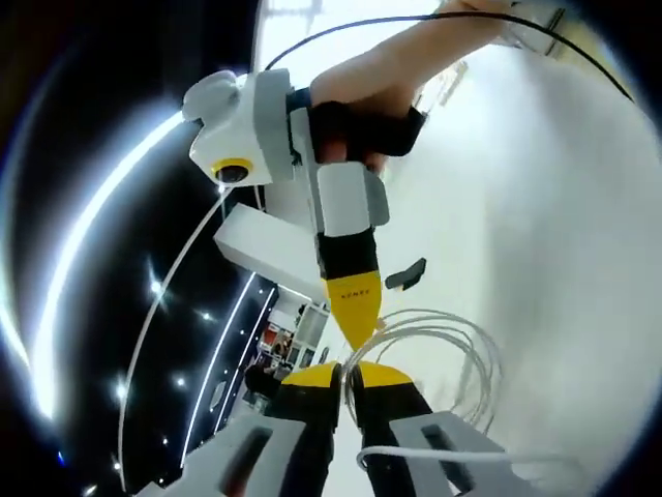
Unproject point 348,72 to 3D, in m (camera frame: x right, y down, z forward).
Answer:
(0.004, -0.114, 0.096)

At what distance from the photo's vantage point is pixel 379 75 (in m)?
0.10

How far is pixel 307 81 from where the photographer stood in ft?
5.86

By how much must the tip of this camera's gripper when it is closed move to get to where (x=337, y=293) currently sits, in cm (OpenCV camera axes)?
(0.1, -3.5, -1.8)

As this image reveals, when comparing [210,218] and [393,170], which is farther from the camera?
[210,218]

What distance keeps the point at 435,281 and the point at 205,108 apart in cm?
23.3

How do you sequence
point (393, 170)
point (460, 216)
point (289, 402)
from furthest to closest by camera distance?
point (393, 170) → point (460, 216) → point (289, 402)

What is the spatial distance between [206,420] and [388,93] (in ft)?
21.49

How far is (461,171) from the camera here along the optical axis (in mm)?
227

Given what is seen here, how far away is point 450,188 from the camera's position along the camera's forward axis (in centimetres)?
24.7

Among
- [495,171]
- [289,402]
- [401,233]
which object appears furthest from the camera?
[401,233]

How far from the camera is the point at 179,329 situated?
272.4 centimetres

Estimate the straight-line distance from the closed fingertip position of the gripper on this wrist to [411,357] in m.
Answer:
0.09

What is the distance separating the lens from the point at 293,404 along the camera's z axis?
2.67 inches

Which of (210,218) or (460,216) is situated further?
(210,218)

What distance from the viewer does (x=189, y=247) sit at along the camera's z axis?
252.1cm

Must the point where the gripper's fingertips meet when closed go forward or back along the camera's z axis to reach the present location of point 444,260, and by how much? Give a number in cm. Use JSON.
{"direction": "forward", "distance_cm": 7.6}

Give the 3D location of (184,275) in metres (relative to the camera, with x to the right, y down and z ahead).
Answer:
(-2.307, 0.214, 2.607)

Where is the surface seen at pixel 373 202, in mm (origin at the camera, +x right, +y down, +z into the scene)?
(17, -32, 114)

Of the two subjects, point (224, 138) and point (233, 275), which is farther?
point (233, 275)

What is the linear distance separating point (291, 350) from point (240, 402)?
12.025ft

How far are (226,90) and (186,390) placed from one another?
5.07 metres

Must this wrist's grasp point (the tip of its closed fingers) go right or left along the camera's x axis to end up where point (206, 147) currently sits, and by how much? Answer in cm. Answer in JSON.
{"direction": "left", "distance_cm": 7.8}

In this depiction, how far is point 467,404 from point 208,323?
4496 mm

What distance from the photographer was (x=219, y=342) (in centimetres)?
400.4

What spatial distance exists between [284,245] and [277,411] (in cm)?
286.6

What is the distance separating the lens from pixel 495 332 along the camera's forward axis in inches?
3.77
